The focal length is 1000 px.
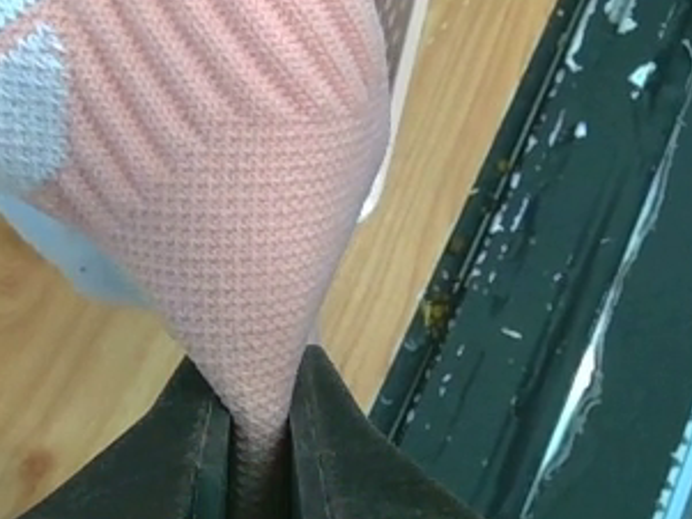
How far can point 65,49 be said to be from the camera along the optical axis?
0.344 feet

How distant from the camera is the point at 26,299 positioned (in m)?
0.410

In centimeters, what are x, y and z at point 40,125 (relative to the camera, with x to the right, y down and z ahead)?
(-3.4, -1.5, 10.8)

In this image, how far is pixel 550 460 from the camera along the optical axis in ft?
1.452

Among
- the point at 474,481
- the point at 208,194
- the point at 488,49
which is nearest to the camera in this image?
the point at 208,194

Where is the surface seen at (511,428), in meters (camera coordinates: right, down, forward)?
(0.071, 0.074, 0.443)

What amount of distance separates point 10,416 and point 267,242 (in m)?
0.323

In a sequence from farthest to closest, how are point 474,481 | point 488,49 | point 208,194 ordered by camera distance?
point 488,49, point 474,481, point 208,194

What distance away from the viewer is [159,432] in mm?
101

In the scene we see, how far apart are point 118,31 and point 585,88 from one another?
40.7 cm

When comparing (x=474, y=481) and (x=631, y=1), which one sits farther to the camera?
(x=631, y=1)

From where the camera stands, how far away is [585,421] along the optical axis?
0.448 m

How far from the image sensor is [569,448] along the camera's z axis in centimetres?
44.5

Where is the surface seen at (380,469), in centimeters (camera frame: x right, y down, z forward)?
(0.3, 2.0, 9.3)

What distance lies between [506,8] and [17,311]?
26.9cm

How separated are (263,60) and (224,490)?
1.80 inches

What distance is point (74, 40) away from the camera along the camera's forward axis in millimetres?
105

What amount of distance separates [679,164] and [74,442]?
1.006ft

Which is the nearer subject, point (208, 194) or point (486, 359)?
point (208, 194)

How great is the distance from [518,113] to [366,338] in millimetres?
131

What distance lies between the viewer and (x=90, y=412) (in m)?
0.407

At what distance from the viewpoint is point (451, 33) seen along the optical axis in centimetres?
47.4
